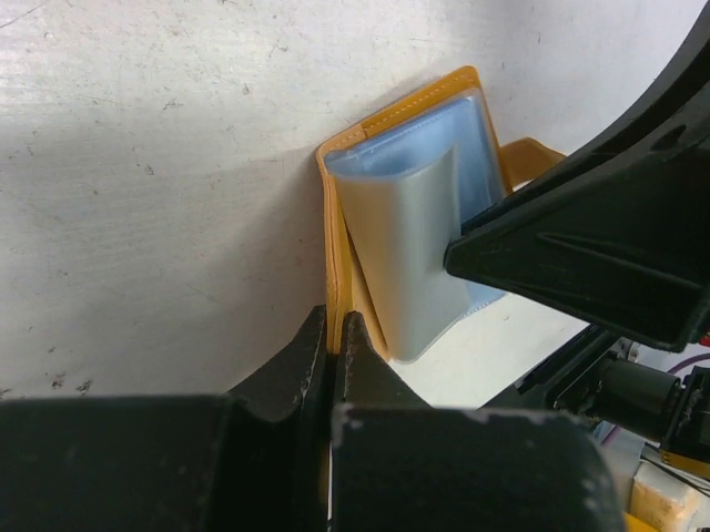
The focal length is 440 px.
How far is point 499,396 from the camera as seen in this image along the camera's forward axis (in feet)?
1.008

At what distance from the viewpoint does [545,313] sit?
0.319 metres

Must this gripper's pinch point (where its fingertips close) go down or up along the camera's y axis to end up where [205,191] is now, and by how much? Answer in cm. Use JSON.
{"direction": "up", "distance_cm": 4.2}

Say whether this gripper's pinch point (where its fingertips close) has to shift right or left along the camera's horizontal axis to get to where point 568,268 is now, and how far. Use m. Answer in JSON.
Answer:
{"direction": "right", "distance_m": 0.080}

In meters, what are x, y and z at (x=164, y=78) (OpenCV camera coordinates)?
(-0.053, -0.054, 0.121)

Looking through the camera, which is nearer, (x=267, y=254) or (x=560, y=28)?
(x=267, y=254)

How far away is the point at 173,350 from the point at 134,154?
6.2 cm

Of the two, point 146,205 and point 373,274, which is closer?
point 146,205

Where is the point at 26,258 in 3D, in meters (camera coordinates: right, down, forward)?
(-0.083, -0.003, 0.110)

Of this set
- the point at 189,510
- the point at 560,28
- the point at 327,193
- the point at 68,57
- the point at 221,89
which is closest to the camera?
the point at 189,510

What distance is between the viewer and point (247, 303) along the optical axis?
0.155 metres

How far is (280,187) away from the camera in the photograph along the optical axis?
0.153 meters

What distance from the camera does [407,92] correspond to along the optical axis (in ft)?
0.600

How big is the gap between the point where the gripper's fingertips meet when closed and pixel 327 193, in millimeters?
45

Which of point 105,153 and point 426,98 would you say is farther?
point 426,98

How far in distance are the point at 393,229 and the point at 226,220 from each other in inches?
2.19

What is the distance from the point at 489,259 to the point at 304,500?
0.116 m

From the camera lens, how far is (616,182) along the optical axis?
0.132 metres

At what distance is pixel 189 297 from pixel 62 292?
1.38 inches

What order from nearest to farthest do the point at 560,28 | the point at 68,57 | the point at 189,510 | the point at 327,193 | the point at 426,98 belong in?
the point at 189,510 → the point at 68,57 → the point at 327,193 → the point at 426,98 → the point at 560,28

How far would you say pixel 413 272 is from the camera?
15.9 centimetres

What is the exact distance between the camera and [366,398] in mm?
77

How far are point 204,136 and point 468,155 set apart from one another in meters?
0.101

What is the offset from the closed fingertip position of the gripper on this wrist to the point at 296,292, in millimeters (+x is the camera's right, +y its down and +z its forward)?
(-16, -9, 19)

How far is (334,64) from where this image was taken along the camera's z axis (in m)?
0.157

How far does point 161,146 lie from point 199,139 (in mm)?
12

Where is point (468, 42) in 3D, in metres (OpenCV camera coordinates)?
(0.054, -0.106, 0.201)
